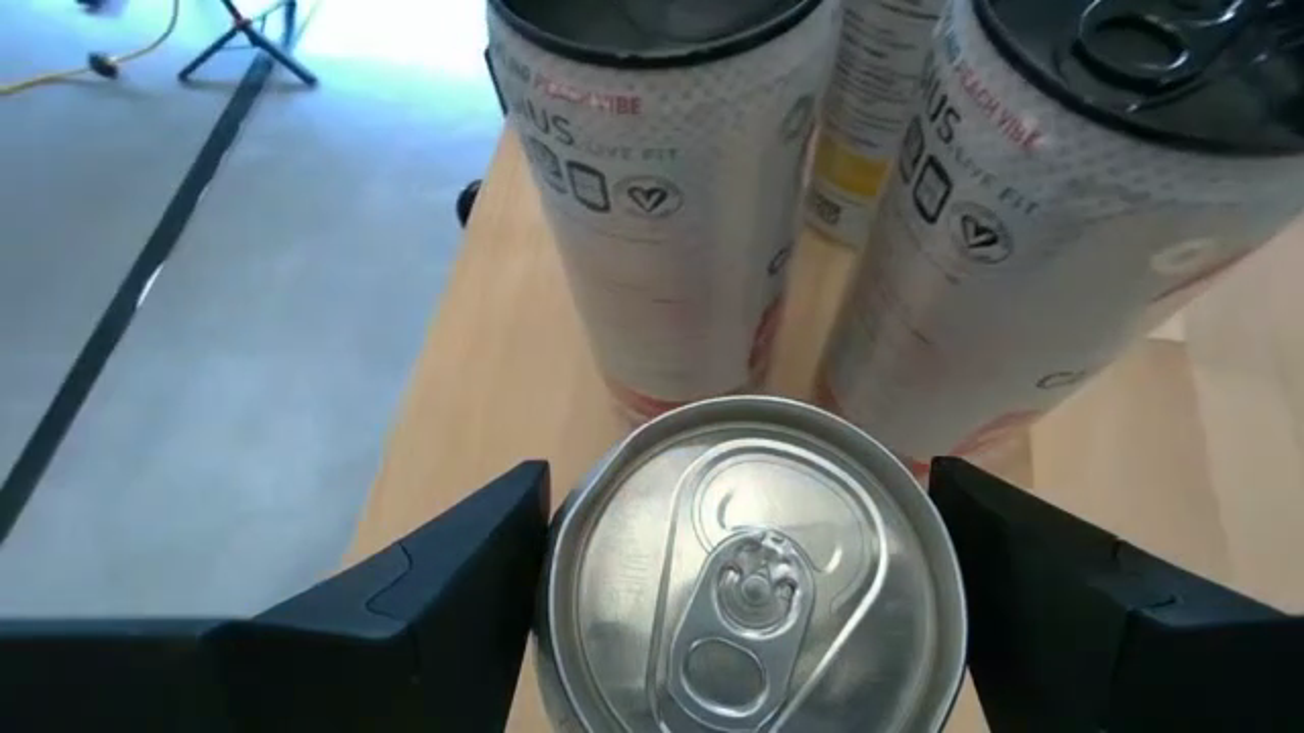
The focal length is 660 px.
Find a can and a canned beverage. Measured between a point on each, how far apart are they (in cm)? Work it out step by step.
Can: pixel (1097, 176), depth ≈ 8.3 cm
Canned beverage: pixel (754, 597), depth ≈ 8.6 cm
Difference across the image ≈ 7.0 cm
Depth difference = 8.6 - 8.3 = 0.3 cm
Straight-line distance = sqrt(difference across the image^2 + depth difference^2) = sqrt(7.0^2 + 0.3^2) = 7.0 cm
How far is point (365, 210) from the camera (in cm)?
149.4
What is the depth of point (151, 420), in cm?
127.9
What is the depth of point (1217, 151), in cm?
7.6
